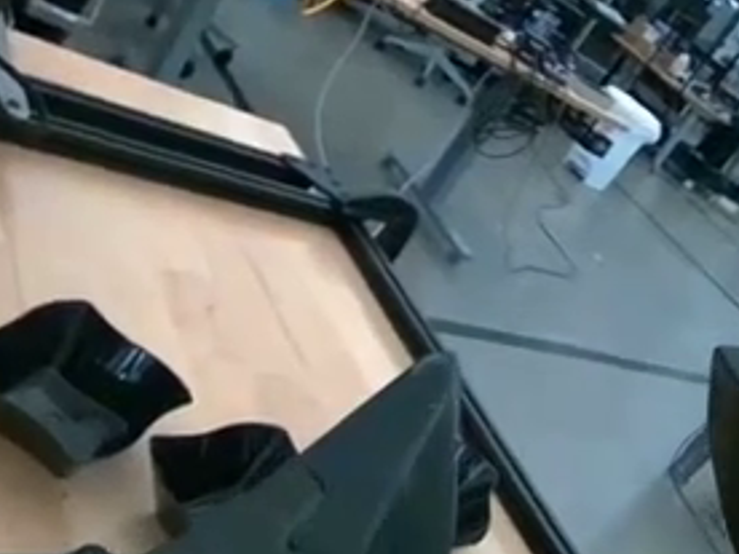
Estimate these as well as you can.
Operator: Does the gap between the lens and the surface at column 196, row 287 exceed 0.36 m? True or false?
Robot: true
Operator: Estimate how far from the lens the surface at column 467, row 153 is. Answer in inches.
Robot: Maybe 126.2 in.
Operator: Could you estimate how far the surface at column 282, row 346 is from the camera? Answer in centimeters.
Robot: I'd say 61.4 cm.
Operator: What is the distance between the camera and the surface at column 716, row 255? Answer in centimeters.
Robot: 478.7 cm or so.
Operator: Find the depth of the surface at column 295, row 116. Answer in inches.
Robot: The surface at column 295, row 116 sits about 132.5 in away.
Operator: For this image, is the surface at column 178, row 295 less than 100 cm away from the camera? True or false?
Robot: true
